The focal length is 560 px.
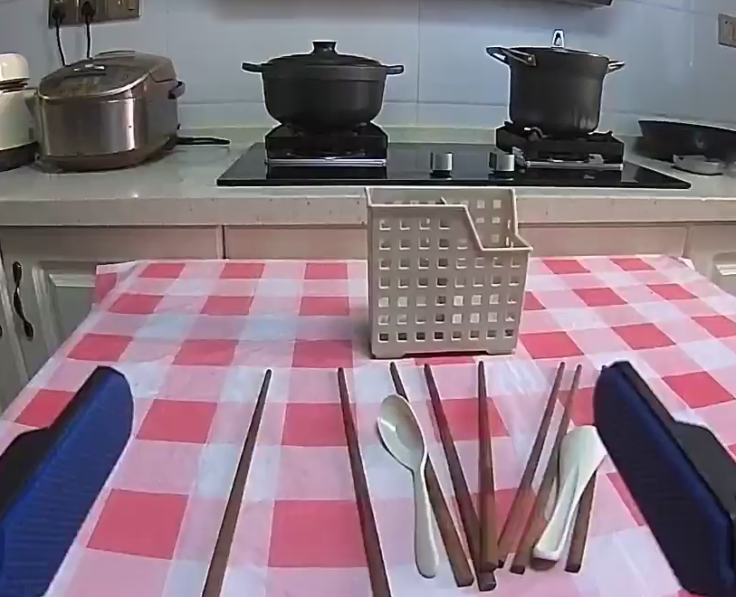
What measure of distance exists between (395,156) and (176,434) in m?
0.764

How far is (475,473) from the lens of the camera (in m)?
0.368

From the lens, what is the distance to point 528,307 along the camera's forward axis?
633mm

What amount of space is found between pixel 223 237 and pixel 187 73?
2.176ft

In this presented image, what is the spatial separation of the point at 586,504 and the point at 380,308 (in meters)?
0.252

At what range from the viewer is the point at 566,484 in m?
0.341

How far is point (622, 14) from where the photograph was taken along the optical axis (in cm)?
121.1

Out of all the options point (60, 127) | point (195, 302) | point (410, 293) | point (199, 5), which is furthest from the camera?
point (199, 5)

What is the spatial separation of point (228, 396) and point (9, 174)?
801 mm

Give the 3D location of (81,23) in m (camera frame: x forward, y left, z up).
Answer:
(1.121, 0.710, 0.649)

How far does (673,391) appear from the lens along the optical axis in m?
0.447

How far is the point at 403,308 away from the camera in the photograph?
0.504 metres

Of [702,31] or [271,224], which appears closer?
[271,224]

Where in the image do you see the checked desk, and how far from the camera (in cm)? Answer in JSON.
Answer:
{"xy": [683, 333], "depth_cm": 55.0}

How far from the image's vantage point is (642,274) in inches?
28.68

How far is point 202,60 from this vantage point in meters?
1.192

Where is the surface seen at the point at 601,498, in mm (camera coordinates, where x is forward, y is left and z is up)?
(335, -154, -139)

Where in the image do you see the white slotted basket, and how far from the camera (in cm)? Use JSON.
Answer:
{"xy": [442, 279], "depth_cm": 49.8}
